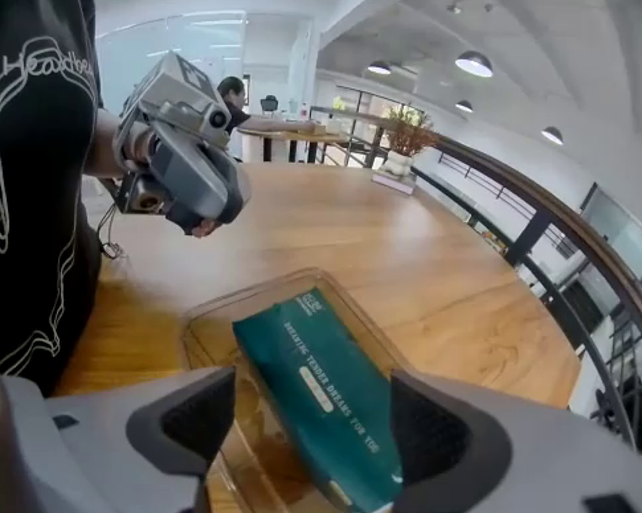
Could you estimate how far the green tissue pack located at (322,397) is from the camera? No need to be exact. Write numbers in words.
Thirteen centimetres
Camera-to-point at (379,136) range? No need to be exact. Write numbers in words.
One hundred sixty-seven centimetres
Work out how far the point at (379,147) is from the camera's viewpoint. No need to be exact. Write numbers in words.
One hundred seventy-one centimetres
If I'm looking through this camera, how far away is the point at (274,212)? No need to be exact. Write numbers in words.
Forty-six centimetres
